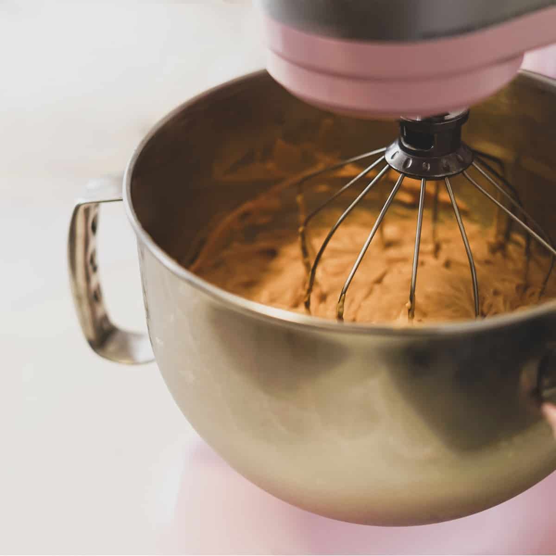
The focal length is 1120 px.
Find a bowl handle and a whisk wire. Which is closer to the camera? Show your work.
Bowl handle: at (91, 281), depth ≈ 45.6 cm
Whisk wire: at (366, 247), depth ≈ 41.1 cm
Depths: 41.1 < 45.6
Closer: whisk wire
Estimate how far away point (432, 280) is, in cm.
52.6
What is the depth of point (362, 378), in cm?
34.5
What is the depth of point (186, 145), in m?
0.461
